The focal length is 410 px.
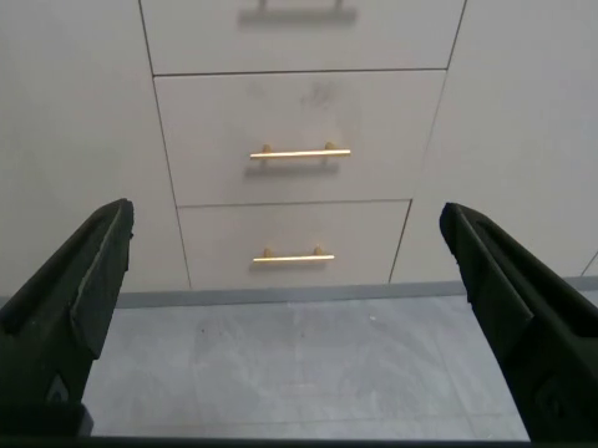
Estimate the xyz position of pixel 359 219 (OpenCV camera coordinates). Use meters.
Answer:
(0.109, -0.008, 0.771)

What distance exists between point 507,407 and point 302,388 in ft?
1.222

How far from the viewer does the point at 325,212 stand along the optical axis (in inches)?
29.45

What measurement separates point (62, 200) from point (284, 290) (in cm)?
48.1

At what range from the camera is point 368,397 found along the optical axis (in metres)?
0.769

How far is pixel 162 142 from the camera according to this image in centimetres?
61.4

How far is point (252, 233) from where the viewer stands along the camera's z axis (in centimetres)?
75.9

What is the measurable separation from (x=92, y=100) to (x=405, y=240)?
0.606 m

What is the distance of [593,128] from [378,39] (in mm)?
403

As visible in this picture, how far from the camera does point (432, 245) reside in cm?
84.2

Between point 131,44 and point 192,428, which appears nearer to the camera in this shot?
point 131,44

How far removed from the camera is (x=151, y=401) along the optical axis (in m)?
0.729

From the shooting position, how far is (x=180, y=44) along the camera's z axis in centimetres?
52.3

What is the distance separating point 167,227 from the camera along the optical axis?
2.391 ft

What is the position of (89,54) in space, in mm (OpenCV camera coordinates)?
(-279, -226, 514)

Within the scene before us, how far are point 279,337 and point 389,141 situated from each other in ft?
1.467

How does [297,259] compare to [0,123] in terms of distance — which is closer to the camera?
[0,123]

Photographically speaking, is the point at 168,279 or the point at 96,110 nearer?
the point at 96,110

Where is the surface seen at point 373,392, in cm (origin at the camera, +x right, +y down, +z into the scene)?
(13.5, 31.4, 77.5)

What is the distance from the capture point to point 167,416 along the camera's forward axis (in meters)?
0.713

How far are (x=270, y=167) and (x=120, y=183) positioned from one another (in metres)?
0.253
